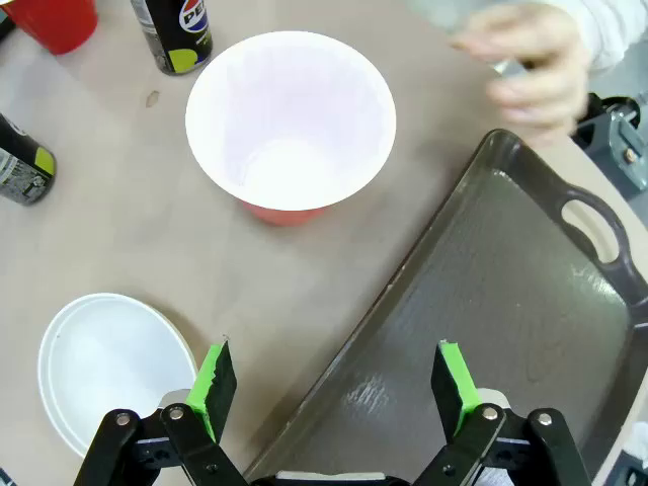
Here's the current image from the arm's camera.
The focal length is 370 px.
How much is the distance from the grey-white bowl at (102,376) to the point at (373,194) (centimetres)? Answer in a sentence.
Answer: I'd say 24.3 centimeters.
Compute the depth of the grey-white bowl at (102,376) in camera coordinates. (Unit: centimetres) Tell me briefly.
Answer: Roughly 22.2 centimeters.
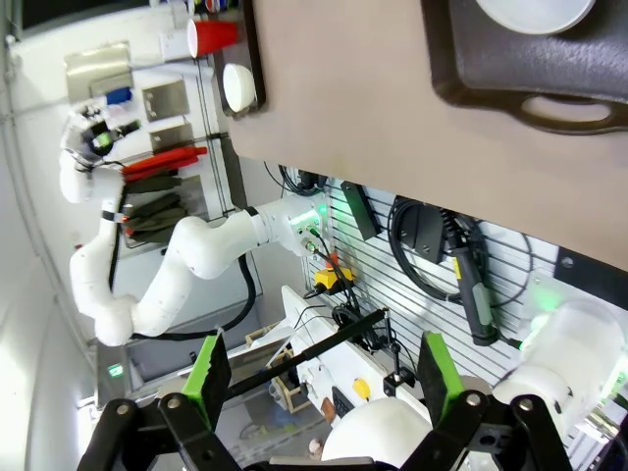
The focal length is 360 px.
How much is the distance from the slotted panel at (431,275) to the point at (381,325) (centimetres)? Answer in a sentence.
Answer: I'd say 26.6 centimeters.
Compute the depth of the point at (491,65) in camera coordinates. (Unit: centimetres) Tell me briefly.
Answer: Roughly 28.6 centimeters.
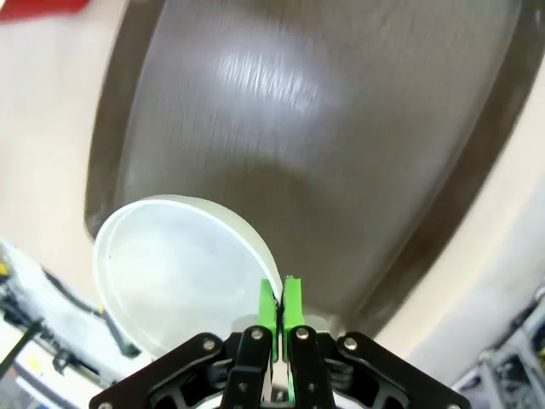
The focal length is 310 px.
How much is the distance from the point at (217,210) to the pale grey-white bowl at (174,272) (centimetres)? Answer in a sentence.
Answer: I'd say 5.8 centimeters.
Compute the depth of the pale grey-white bowl at (174,272) in camera coordinates. (Unit: centimetres) Tell me briefly.
Answer: Roughly 16.9 centimeters.
